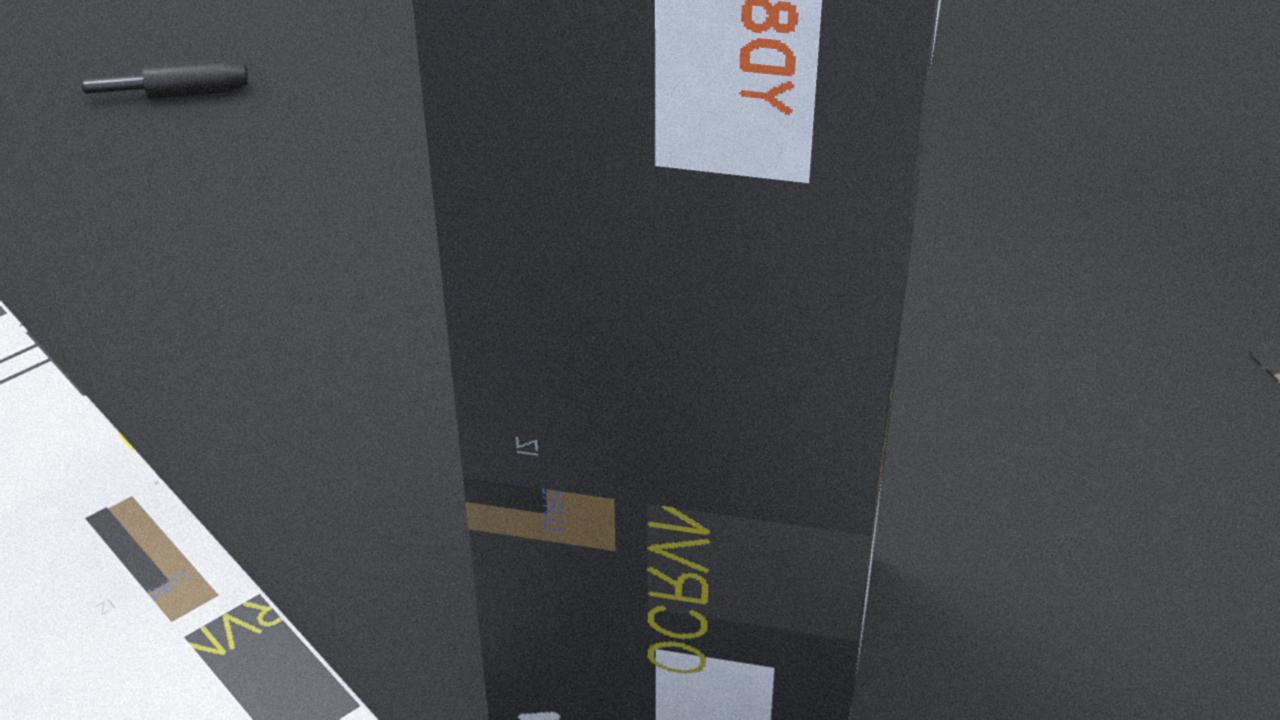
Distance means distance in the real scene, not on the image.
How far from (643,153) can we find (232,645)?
0.153 meters

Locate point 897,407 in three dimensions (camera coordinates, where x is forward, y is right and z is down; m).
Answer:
(0.394, 0.060, 0.011)

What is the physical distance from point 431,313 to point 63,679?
135 millimetres

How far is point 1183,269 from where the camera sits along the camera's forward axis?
0.432m

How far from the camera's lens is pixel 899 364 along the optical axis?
406 millimetres

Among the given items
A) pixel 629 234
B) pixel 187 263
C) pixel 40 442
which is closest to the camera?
pixel 629 234

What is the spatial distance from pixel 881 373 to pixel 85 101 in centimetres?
32.9

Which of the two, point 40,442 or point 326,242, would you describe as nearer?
point 40,442

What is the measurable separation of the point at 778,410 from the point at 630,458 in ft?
0.087

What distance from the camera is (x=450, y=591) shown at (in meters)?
0.353

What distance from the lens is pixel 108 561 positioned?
344mm

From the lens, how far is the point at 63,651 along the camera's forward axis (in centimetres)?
32.7

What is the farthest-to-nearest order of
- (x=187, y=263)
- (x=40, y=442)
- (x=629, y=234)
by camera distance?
(x=187, y=263), (x=40, y=442), (x=629, y=234)

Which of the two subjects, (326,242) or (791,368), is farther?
(326,242)

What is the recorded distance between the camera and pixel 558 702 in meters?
0.308

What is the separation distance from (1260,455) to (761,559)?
0.533 ft

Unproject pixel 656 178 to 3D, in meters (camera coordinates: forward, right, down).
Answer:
(0.228, 0.002, -0.024)

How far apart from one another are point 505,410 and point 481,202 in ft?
0.129

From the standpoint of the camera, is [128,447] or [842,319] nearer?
[842,319]

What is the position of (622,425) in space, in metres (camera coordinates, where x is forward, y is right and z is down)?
(0.259, -0.003, 0.010)

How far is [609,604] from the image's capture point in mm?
287

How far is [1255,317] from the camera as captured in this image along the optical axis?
41.8 centimetres

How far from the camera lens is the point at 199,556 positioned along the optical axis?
1.133ft
